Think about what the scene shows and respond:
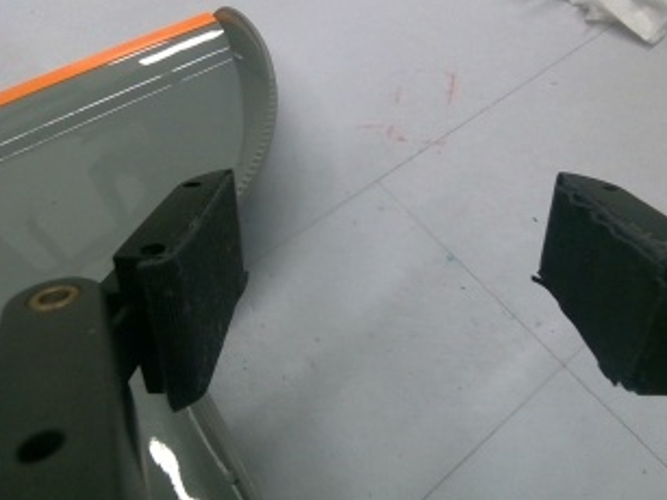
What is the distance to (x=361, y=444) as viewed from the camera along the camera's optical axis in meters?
0.139

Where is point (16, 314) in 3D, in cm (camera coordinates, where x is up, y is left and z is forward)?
(-1.0, 4.7, 7.3)

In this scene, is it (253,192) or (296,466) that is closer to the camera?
(296,466)

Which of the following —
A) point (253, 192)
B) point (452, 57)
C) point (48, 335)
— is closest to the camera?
point (48, 335)

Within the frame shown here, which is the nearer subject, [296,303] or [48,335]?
[48,335]

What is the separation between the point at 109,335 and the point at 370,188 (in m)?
0.128

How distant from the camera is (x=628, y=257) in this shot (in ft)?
0.253

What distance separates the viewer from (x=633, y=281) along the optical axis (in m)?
0.077

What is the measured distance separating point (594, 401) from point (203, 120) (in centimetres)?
18.1

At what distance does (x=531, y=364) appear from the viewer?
0.146m

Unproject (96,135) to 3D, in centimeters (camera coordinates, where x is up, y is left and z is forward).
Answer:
(4.8, 10.0, 20.6)

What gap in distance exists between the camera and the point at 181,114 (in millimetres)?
208

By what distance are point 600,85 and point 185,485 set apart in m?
0.221

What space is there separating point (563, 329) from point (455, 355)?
0.122ft

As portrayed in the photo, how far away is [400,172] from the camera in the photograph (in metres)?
0.186

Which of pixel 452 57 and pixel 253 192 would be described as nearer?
pixel 253 192

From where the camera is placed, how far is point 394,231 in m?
0.173

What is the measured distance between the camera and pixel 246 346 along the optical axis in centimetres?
15.8

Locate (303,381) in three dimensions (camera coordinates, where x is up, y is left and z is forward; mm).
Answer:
(-42, 9, 150)

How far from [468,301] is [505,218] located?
37 millimetres

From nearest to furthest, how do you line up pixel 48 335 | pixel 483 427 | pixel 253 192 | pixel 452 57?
1. pixel 48 335
2. pixel 483 427
3. pixel 253 192
4. pixel 452 57

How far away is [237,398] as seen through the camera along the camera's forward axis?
150 mm

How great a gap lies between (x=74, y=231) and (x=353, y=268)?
106 millimetres
